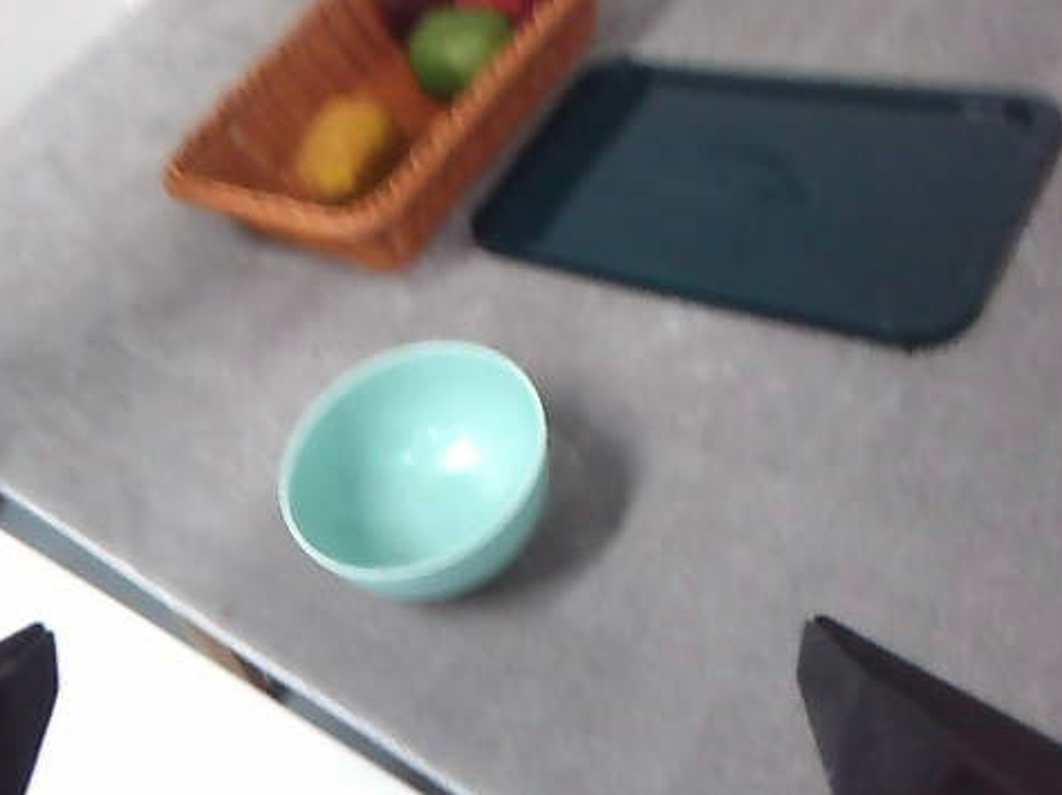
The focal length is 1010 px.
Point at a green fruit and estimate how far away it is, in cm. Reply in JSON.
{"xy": [458, 41], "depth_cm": 60.9}
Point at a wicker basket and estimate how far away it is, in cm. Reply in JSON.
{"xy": [234, 164], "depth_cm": 65.7}
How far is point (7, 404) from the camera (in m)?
0.643
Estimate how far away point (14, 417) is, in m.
0.631
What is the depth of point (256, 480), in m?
0.529
